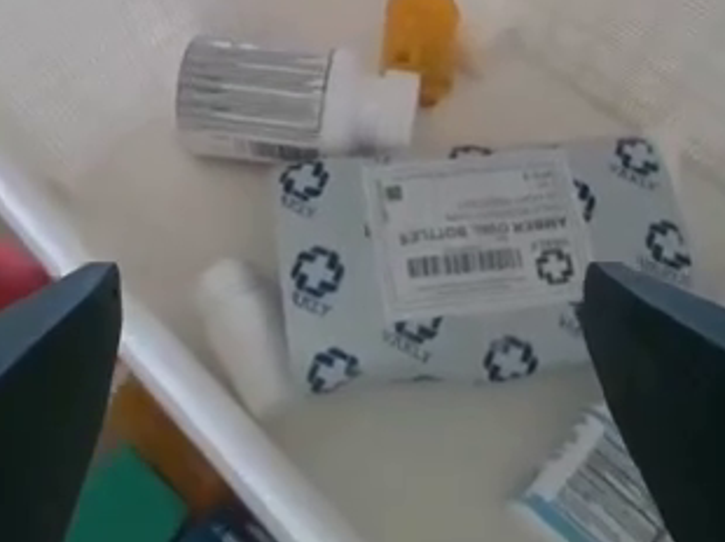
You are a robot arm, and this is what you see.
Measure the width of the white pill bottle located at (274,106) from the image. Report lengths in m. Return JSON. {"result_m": 0.053}
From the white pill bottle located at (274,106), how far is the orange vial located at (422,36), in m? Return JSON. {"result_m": 0.090}
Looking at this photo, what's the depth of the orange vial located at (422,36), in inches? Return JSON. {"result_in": 15.5}
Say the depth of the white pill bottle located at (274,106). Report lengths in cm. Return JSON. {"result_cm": 36.3}
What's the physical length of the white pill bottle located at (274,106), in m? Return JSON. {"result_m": 0.114}
